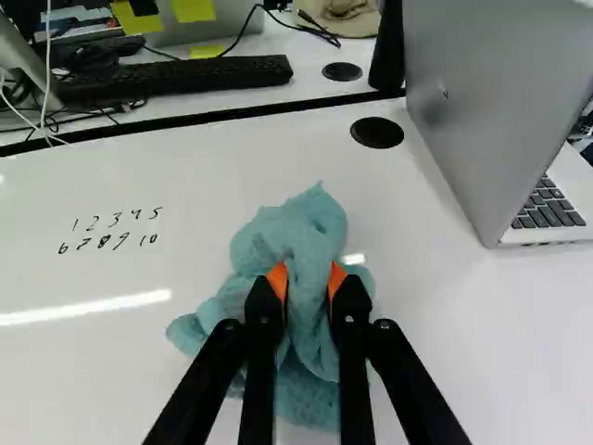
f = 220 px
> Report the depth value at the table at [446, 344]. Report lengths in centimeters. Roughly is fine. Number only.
19
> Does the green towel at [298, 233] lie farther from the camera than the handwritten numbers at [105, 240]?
no
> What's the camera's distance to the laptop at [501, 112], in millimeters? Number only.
164
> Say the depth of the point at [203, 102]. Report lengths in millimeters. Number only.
417
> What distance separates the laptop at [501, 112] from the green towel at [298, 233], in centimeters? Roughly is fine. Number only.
18
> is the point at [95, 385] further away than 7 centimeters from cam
yes
